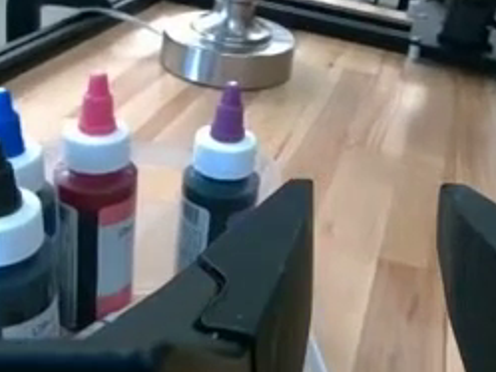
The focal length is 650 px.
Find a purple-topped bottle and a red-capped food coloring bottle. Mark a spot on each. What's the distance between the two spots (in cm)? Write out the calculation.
Purple-topped bottle: pixel (220, 178), depth ≈ 27.6 cm
Red-capped food coloring bottle: pixel (96, 174), depth ≈ 26.2 cm
Offset in the image plane ≈ 4.8 cm
Depth offset = 27.6 − 26.2 = 1.4 cm
Total distance = √(offset in the image plane² + depth offset²) = √(4.8² + 1.4²) = 5.0 cm
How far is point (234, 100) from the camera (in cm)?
27.4
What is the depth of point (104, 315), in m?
0.290
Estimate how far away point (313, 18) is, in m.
0.787
